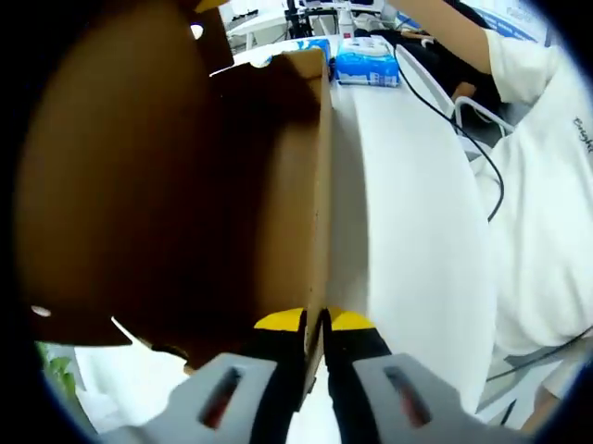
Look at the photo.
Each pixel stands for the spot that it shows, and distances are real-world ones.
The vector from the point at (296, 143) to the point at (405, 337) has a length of 22.2 centimetres.
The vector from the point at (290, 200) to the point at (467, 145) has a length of 39.7 centimetres.
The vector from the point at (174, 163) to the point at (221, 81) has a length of 13.2 centimetres.
